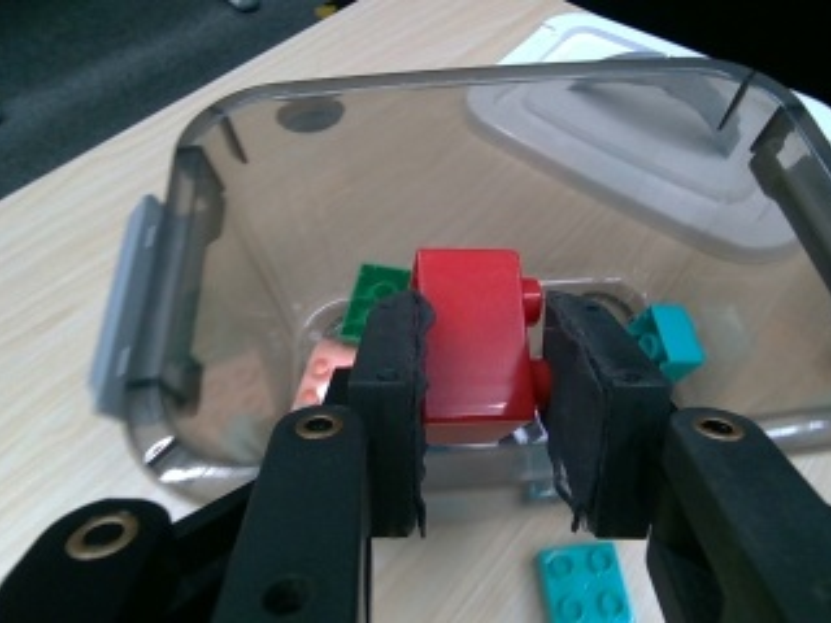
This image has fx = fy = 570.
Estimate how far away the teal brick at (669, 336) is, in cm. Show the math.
True size: about 3.5 cm
Edge pixels: (648, 309), (695, 368)
Size in the image = sqrt((695 - 648)^2 + (368 - 309)^2) = 75 px
Distance from the camera = focal length * true size / size in the image = 570 * 3.5 / 75 = 26.6 cm
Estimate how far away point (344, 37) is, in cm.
46.5
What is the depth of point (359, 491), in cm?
6.0
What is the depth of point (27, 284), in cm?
33.2
